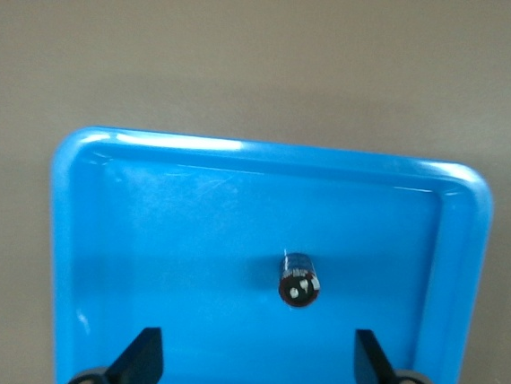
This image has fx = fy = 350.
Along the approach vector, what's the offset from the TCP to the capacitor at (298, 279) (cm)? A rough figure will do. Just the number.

9

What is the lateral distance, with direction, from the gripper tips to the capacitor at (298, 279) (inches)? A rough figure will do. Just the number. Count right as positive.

+1

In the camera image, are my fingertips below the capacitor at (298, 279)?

yes

